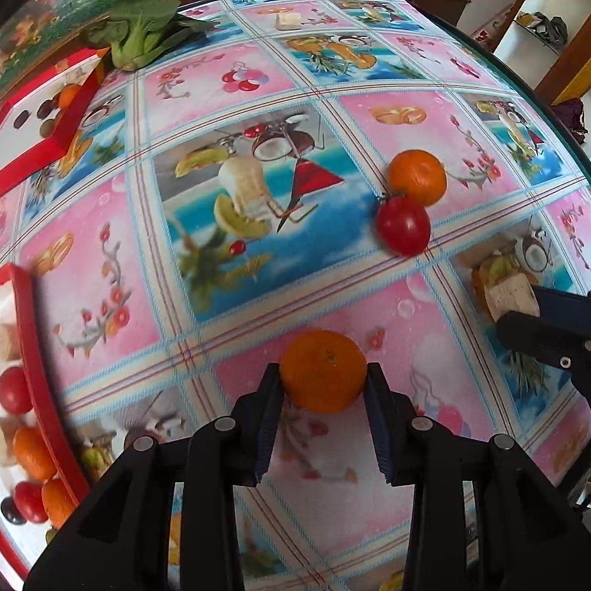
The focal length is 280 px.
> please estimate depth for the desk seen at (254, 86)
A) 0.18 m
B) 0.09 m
A
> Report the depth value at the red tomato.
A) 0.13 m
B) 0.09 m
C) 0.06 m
A
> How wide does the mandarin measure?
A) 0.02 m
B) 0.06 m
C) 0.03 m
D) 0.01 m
C
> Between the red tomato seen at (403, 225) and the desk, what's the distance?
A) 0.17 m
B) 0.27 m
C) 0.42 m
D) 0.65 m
A
